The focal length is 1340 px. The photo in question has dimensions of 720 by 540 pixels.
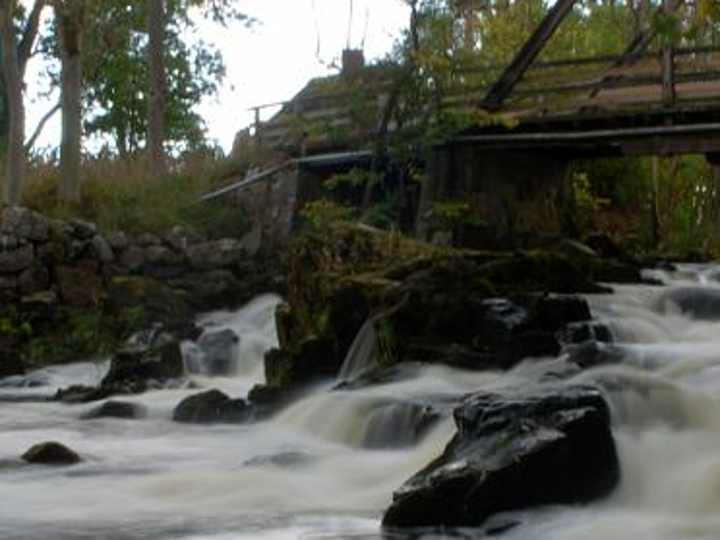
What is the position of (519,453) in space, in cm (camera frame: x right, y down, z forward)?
(107, 123, 889)

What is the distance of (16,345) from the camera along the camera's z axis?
824 inches

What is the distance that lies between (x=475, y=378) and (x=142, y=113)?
102ft

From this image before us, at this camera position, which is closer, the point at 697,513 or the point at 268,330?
the point at 697,513

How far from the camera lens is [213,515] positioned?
941 centimetres

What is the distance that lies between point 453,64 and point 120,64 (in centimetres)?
2021

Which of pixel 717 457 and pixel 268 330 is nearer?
pixel 717 457

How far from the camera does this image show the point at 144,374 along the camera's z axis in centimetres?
1744

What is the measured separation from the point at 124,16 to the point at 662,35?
4011cm

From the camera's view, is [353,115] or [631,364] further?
[353,115]

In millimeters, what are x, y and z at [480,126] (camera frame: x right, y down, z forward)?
(2038, -2397, 22769)

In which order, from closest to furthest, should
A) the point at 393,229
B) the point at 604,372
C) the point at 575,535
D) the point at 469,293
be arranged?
1. the point at 575,535
2. the point at 604,372
3. the point at 469,293
4. the point at 393,229

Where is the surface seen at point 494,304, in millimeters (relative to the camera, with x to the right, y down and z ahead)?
(1452, 379, 14452)

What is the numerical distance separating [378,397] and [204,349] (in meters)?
7.14

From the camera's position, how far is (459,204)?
22534mm

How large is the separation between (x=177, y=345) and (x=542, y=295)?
5894 millimetres

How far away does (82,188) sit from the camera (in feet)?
84.0

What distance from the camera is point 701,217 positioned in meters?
35.3

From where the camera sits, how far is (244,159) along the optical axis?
2726 cm

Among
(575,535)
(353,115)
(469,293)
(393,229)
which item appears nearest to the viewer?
(575,535)

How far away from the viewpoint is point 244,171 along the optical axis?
88.3ft

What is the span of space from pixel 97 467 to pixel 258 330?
9206 mm

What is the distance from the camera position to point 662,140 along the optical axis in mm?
20646
